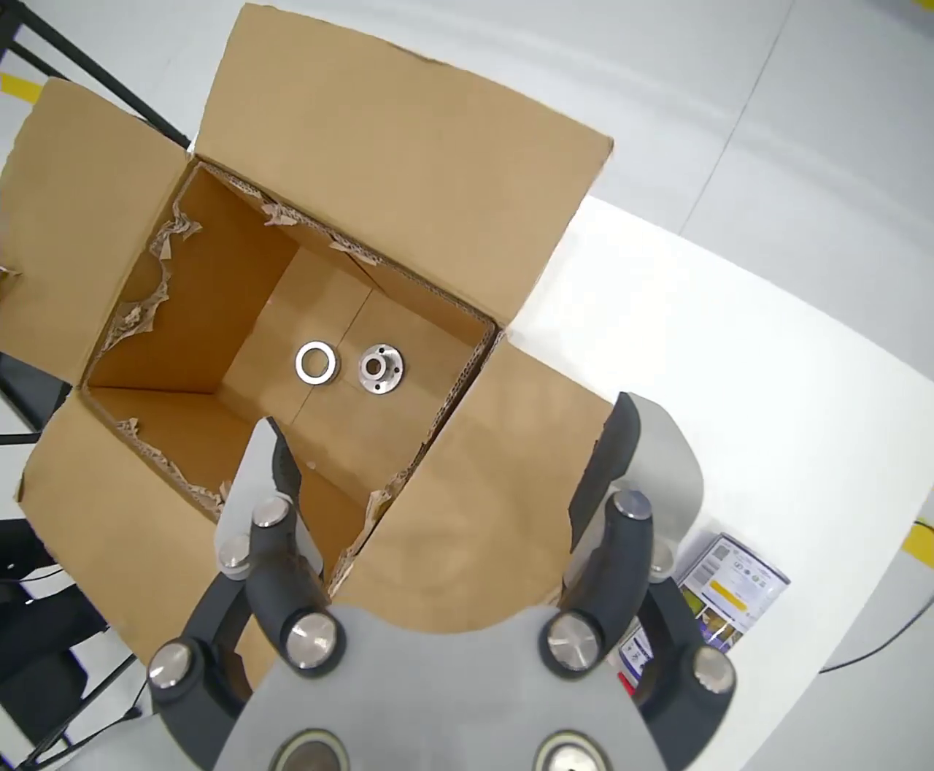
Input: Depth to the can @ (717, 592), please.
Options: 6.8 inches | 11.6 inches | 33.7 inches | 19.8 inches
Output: 11.6 inches
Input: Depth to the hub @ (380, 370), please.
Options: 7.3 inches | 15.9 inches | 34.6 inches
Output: 15.9 inches
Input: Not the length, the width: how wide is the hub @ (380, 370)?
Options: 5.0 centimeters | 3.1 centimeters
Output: 5.0 centimeters
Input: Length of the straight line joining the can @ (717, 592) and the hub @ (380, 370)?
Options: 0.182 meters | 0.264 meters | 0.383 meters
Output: 0.383 meters
